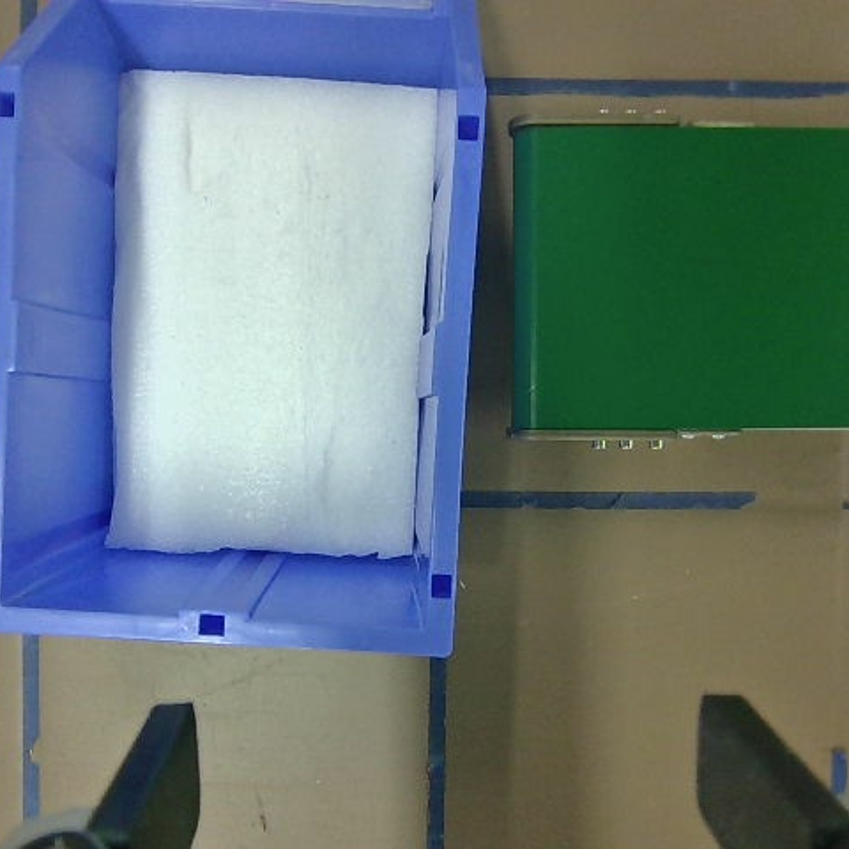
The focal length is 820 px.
wrist-cam TCP alignment to the white foam at (276, 195): 6.9 centimeters to the left; 15.0 centimeters up
lateral correction for the blue bin at (48, 579): Left
camera depth of the white foam at (276, 195): 44.1 centimeters
